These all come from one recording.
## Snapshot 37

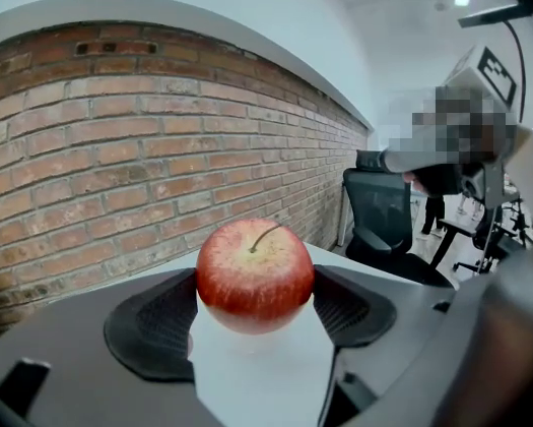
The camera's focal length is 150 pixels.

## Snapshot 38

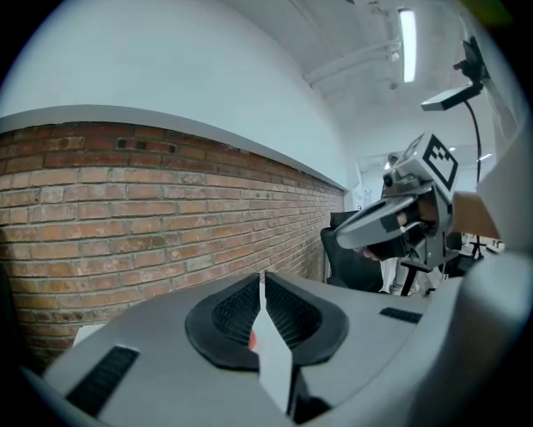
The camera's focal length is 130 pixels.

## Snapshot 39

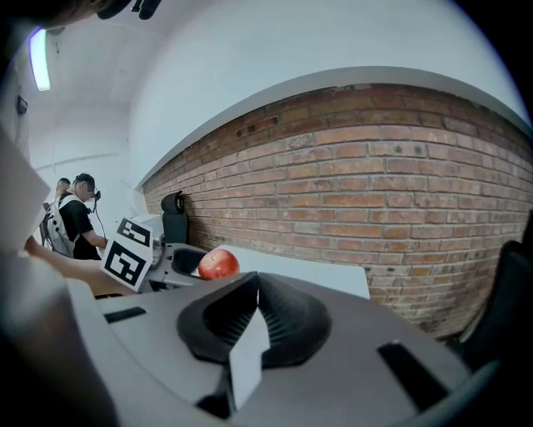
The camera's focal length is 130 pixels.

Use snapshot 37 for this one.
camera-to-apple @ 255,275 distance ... 0.069 meters
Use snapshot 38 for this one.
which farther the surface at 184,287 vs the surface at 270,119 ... The surface at 270,119
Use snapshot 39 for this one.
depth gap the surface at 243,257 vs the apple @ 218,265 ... 0.442 meters
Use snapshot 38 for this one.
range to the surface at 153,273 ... 0.343 meters
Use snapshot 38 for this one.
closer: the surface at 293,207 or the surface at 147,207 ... The surface at 147,207
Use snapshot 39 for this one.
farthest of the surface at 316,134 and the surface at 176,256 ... The surface at 316,134
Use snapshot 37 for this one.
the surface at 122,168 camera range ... 0.270 meters
